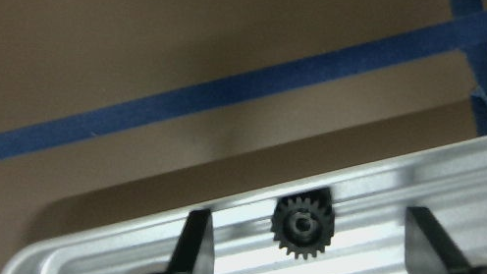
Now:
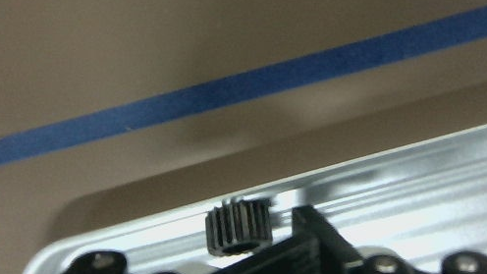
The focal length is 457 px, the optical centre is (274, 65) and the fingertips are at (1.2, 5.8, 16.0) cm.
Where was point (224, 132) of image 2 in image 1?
[186, 141]
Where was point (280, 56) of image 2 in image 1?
[240, 68]
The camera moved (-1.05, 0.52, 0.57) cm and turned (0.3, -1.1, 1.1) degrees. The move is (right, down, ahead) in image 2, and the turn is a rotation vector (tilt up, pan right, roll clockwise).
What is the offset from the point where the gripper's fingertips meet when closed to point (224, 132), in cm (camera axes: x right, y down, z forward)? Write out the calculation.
In image 1: (186, 141)
Lens distortion: small
Corrected for the turn = (186, 141) rotated by (-0.3, 1.1, -1.1) degrees = (196, 145)
Shift in x = 196 - 224 = -28 px
Pixels from centre = 196 - 274 = -78 px
Depth = (focal length * move right - pixels from centre * move ahead) / shift = (457 * (-1.05) - (-78) * 0.57) / (-28) = (-479.85 - (-44.46)) / (-28) = -435.39 / (-28) = 15.5 cm
Right of the camera = (x - centre x) * depth / focal length = (224 - 274) * 15.5 / 457 = -1.7 cm
Down from the camera = (y - centre y) * depth / focal length = (132 - 65) * 15.5 / 457 = 2.3 cm
From the fingertips = (right, down, depth) - fingertips = (-1.7, 2.3, 15.5) - (1.2, 5.8, 16.0) = (-2.9, -3.5, -0.5) cm
Would the fingertips close on that exact spot? no
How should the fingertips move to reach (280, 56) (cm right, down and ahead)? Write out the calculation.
In image 1: (240, 68)
Lens distortion: small
Corrected for the turn = (240, 68) rotated by (-0.3, 1.1, -1.1) degrees = (249, 71)
Shift in x = 249 - 280 = -31 px
Pixels from centre = 249 - 274 = -25 px
Depth = (focal length * move right - pixels from centre * move ahead) / shift = (457 * (-1.05) - (-25) * 0.57) / (-31) = (-479.85 - (-14.25)) / (-31) = -465.6 / (-31) = 15.0 cm
Right of the camera = (x - centre x) * depth / focal length = (280 - 274) * 15.0 / 457 = 0.2 cm
Down from the camera = (y - centre y) * depth / focal length = (56 - 65) * 15.0 / 457 = -0.3 cm
From the fingertips = (right, down, depth) - fingertips = (0.2, -0.3, 15.0) - (1.2, 5.8, 16.0) = (-1.0, -6.1, -1.0) cm
Would the fingertips close on that exact spot? no
